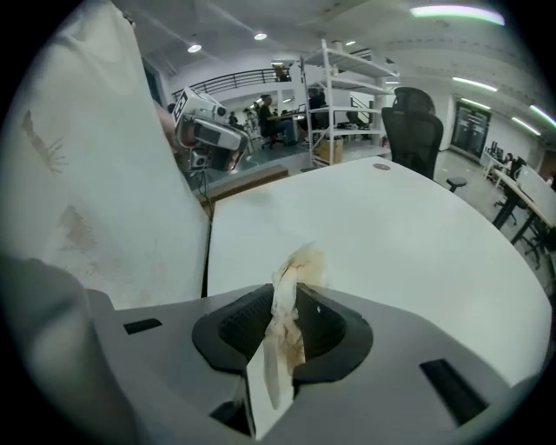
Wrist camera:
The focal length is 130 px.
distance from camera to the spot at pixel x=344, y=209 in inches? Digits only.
9.2
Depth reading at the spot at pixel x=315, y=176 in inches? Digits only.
13.8
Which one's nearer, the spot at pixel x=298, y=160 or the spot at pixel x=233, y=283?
spot at pixel x=233, y=283
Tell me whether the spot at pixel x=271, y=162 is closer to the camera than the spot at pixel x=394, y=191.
Nope
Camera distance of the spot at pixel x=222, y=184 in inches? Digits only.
79.0
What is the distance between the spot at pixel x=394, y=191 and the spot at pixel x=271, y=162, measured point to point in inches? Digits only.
90.5
